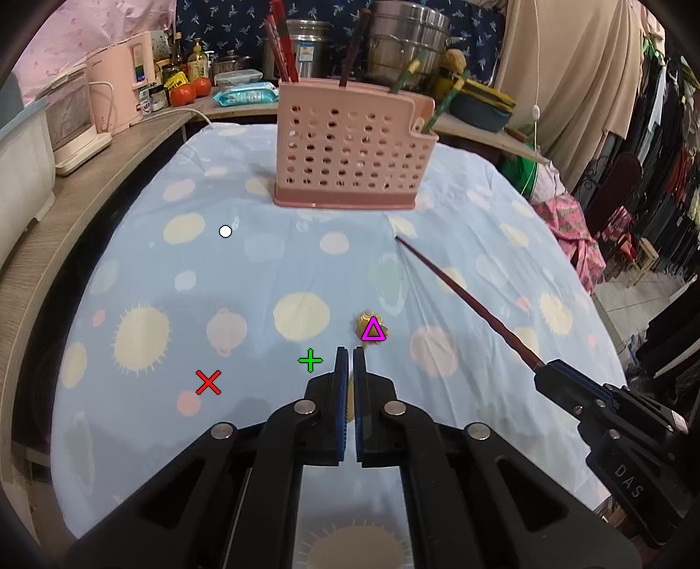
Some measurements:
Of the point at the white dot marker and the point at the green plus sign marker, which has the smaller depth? The point at the green plus sign marker
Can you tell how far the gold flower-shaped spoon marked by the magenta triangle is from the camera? ~8.3 inches
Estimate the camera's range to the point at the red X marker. ~6.6 inches
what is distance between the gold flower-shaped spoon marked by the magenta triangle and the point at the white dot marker ~7.3 inches
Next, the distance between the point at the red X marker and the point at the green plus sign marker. ~3.2 inches
